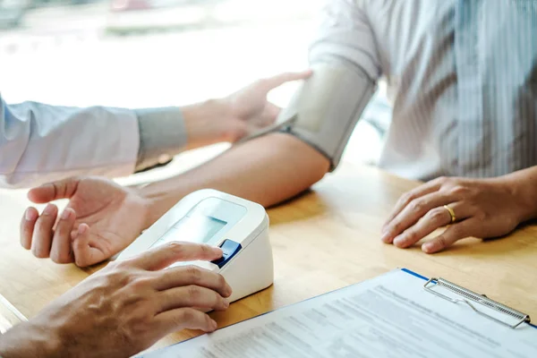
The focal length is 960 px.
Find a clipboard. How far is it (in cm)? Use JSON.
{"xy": [473, 301], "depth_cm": 90.1}
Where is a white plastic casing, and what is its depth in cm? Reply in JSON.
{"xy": [240, 232], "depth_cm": 92.9}
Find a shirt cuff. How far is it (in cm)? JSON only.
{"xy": [159, 136], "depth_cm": 120.2}
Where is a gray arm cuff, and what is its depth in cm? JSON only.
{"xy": [328, 106], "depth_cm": 122.5}
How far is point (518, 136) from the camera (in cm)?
119.7
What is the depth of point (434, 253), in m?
1.015
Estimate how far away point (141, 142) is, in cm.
119.1
